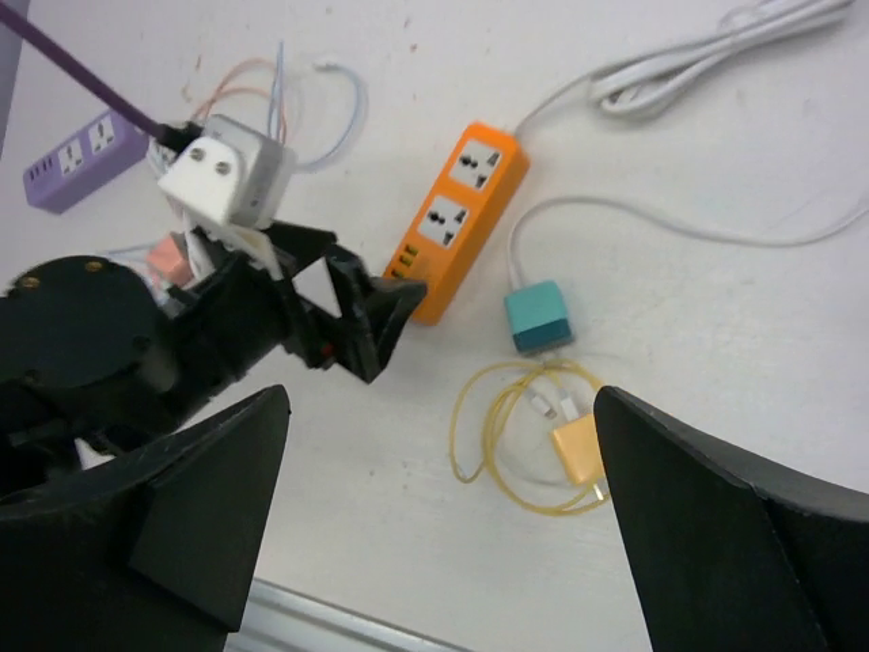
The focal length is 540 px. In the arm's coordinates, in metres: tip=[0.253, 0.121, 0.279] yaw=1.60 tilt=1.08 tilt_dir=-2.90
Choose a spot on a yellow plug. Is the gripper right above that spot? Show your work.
Yellow plug: at (575, 440)
Going straight down, the gripper lands at: (572, 414)
Error right in the picture: about 0.004 m
Error up in the picture: about -0.018 m
Picture right, in the arm's axes = (cos(yaw), sin(yaw)) = (cos(1.60), sin(1.60)) = (-0.029, 1.000)
Picture up, in the arm's axes = (-sin(yaw), cos(yaw)) = (-1.000, -0.029)
Move = error right * picture right + error up * picture up = 0.004 * (-0.029, 1.000) + (-0.018) * (-1.000, -0.029) = (0.018, 0.005) m
Target = tip + move = (0.253, 0.121) + (0.018, 0.005) = (0.271, 0.126) m
Distance to move = sqrt(0.018^2 + 0.005^2) = 0.019 m
Lined up (within 0.02 m)? 0.019 < 0.02, so yes
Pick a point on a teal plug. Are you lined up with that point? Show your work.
Teal plug: at (535, 306)
Going straight down, the gripper lands at: (572, 414)
Error right in the picture: about -0.019 m
Error up in the picture: about 0.076 m
Picture right, in the arm's axes = (cos(yaw), sin(yaw)) = (cos(1.60), sin(1.60)) = (-0.029, 1.000)
Picture up, in the arm's axes = (-sin(yaw), cos(yaw)) = (-1.000, -0.029)
Move = error right * picture right + error up * picture up = -0.019 * (-0.029, 1.000) + 0.076 * (-1.000, -0.029) = (-0.075, -0.021) m
Target = tip + move = (0.253, 0.121) + (-0.075, -0.021) = (0.178, 0.100) m
Distance to move = sqrt((-0.075)^2 + (-0.021)^2) = 0.078 m
Lined up (within 0.02 m)? 0.078 >= 0.02, so no
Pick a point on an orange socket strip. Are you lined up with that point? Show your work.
Orange socket strip: at (478, 182)
Going straight down, the gripper lands at: (572, 414)
Error right in the picture: about -0.057 m
Error up in the picture: about 0.172 m
Picture right, in the arm's axes = (cos(yaw), sin(yaw)) = (cos(1.60), sin(1.60)) = (-0.029, 1.000)
Picture up, in the arm's axes = (-sin(yaw), cos(yaw)) = (-1.000, -0.029)
Move = error right * picture right + error up * picture up = -0.057 * (-0.029, 1.000) + 0.172 * (-1.000, -0.029) = (-0.170, -0.062) m
Target = tip + move = (0.253, 0.121) + (-0.170, -0.062) = (0.083, 0.059) m
Distance to move = sqrt((-0.170)^2 + (-0.062)^2) = 0.181 m
Lined up (within 0.02 m)? 0.181 >= 0.02, so no
